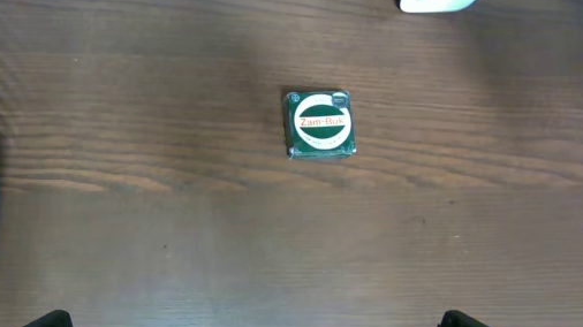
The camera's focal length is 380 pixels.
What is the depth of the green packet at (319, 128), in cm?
37.4
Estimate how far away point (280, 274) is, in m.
0.36
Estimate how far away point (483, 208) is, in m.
0.39
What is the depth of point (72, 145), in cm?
36.1
